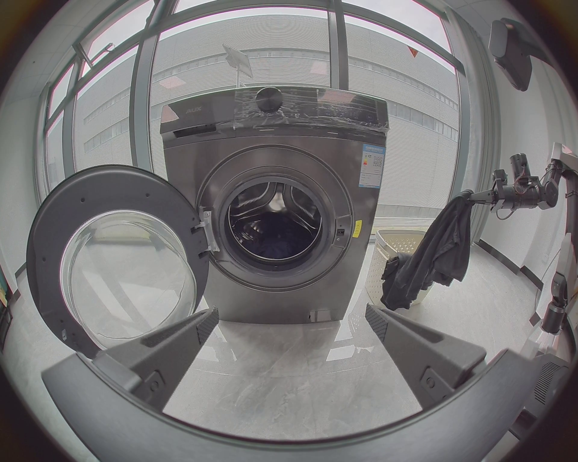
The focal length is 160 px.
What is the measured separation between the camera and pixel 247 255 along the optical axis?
20.82 inches

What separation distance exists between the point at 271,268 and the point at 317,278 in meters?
0.159

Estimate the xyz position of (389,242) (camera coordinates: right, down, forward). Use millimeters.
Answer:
(551, 68, 762)

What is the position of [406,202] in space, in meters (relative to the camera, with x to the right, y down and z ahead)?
(1.108, -0.263, 1.244)

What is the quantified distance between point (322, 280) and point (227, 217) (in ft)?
1.213

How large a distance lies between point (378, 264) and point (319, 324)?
392 mm

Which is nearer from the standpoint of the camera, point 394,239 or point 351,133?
point 351,133

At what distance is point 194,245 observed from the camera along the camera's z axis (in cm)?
36.6

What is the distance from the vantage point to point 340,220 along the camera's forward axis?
16.83 inches

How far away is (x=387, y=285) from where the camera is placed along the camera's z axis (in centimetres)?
56.7

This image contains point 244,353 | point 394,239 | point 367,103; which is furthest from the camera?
point 394,239

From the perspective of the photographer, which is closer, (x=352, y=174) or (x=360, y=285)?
(x=352, y=174)

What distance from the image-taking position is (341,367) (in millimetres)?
452

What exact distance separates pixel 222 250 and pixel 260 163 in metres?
0.282

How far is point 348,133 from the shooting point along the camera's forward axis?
1.043 ft

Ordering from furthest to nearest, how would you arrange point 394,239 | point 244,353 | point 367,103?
1. point 394,239
2. point 244,353
3. point 367,103

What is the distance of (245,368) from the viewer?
451 mm

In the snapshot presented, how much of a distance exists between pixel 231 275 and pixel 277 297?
0.185 m

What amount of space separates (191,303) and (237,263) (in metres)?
0.203

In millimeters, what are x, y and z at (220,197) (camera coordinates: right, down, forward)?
(-179, -87, 389)

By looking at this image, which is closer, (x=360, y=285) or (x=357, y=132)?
(x=357, y=132)

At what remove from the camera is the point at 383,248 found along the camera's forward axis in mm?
624

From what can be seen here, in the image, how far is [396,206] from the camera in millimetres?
1260
